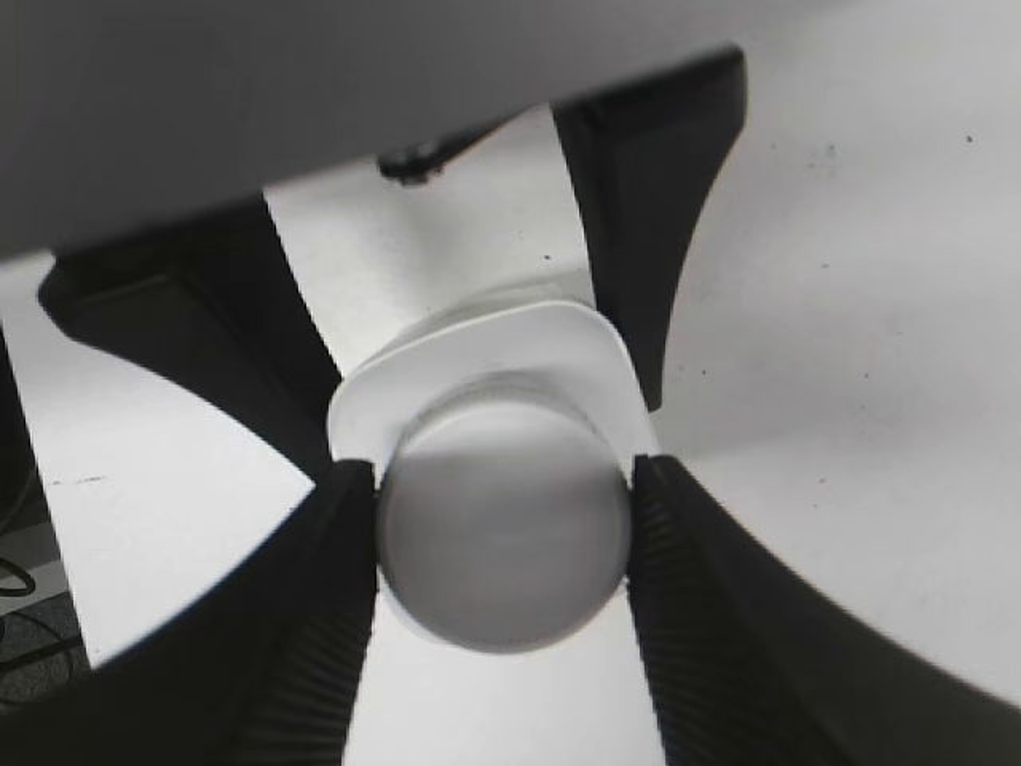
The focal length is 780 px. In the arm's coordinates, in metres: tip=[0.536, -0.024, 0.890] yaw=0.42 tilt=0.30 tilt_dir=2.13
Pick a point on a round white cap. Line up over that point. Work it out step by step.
Round white cap: at (503, 521)
Going straight down, the gripper lands at: (506, 518)
Error right in the image: about 0.000 m
Error up in the image: about 0.001 m
Image right, in the arm's axes = (cos(yaw), sin(yaw)) = (cos(0.42), sin(0.42)) = (0.913, 0.408)
Image up, in the arm's axes = (-sin(yaw), cos(yaw)) = (-0.408, 0.913)
Move = error right * image right + error up * image up = 0.000 * (0.913, 0.408) + 0.001 * (-0.408, 0.913) = (0.000, 0.001) m
Target = tip + move = (0.536, -0.024) + (0.000, 0.001) = (0.536, -0.023) m
Length of the move = sqrt(0.000^2 + 0.001^2) = 0.001 m
Lined up already (within 0.02 m)? 0.001 < 0.02, so yes
